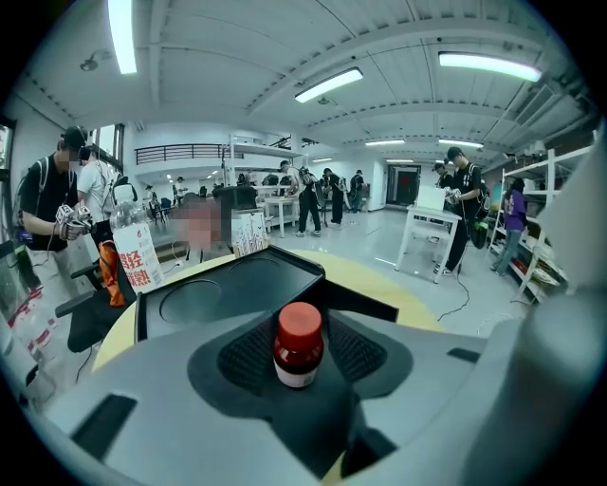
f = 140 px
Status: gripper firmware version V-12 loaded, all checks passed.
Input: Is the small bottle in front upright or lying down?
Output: Upright
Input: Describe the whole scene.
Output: A wide fisheye view shows a small bottle close to the camera, by the grey and black gripper, with a black tray on a yellow round surface beyond it. Behind that, several people stand around a big room with white shelves and tables. Long lights hang from the pale ceiling.
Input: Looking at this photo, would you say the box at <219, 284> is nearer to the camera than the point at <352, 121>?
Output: yes
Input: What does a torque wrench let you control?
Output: How tightly a bolt is turned
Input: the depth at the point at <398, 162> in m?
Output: 4.76 meters
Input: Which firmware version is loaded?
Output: V-12
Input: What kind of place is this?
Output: It is a large, bright indoor workspace with shelves, tables and a shiny pale floor.
